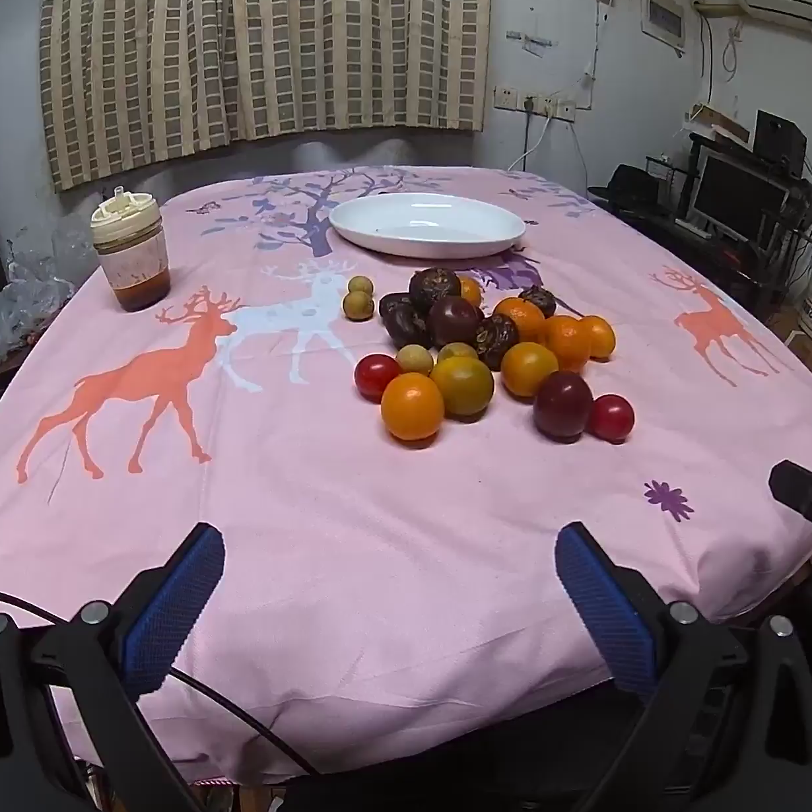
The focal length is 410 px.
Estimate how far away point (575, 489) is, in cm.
20.6
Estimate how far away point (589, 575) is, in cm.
8.5
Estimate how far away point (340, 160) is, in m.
1.12
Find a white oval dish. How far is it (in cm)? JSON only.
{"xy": [425, 226], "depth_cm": 52.9}
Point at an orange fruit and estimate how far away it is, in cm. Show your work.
Position in the image: (410, 407)
Endpoints: (412, 372), (412, 440)
Size in pixels = 440 − 372 = 68 px
Real size ≈ 3.9 cm
Depth = focal length × real size / size in pixels = 410 × 3.9 / 68 = 23.5 cm
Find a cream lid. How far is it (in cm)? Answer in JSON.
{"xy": [121, 216], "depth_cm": 30.7}
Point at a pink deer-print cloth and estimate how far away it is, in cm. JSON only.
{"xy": [388, 610], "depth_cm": 15.6}
